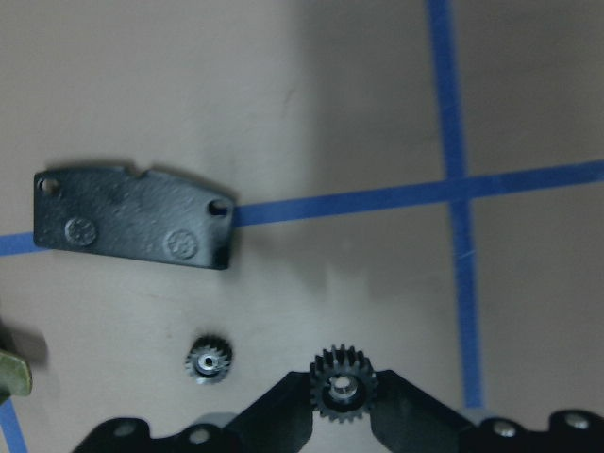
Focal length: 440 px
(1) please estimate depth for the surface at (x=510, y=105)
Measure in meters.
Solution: approximately 0.194 m
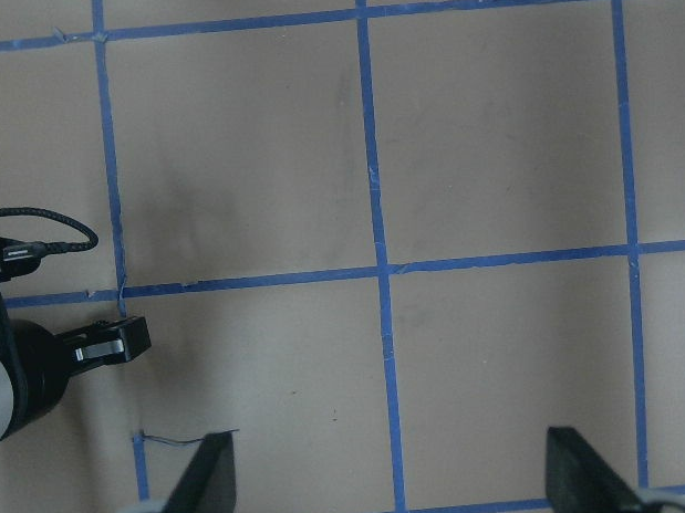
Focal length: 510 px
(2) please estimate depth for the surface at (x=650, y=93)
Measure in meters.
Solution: approximately 0.475 m
